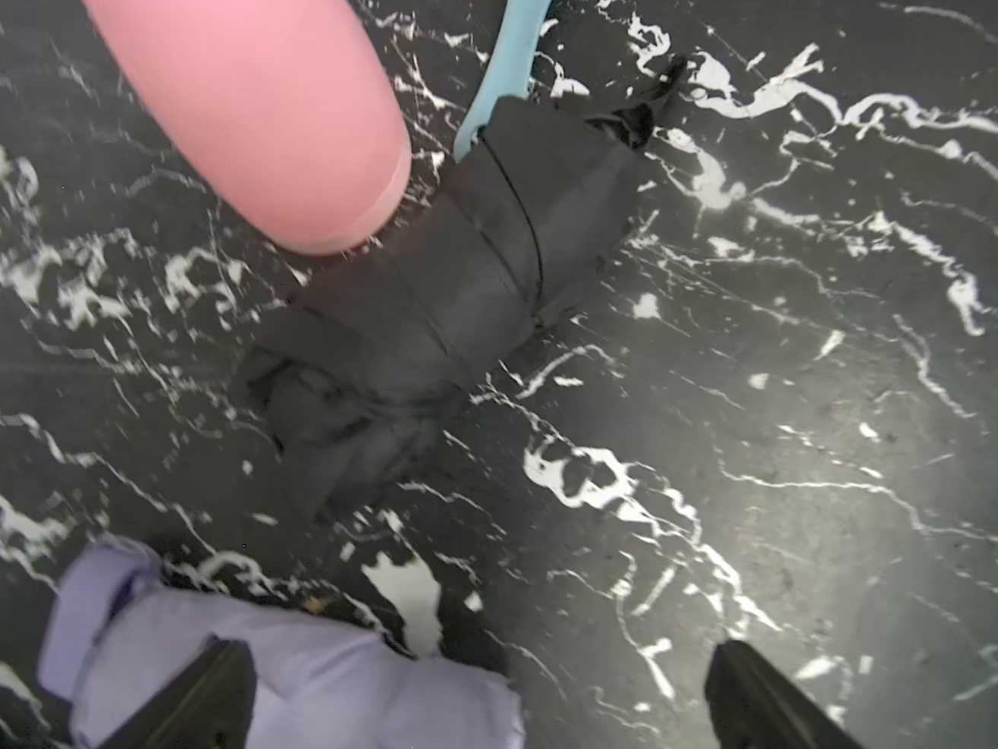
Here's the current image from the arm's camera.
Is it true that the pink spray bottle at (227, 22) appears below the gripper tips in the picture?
No.
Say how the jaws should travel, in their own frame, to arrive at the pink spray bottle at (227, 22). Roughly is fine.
Go 3 inches to the left, 4 inches up and 4 inches forward.
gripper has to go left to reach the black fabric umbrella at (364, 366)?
yes
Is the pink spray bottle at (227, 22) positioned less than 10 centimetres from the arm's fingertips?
no
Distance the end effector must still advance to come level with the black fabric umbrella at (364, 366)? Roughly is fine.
Close to 3 inches.
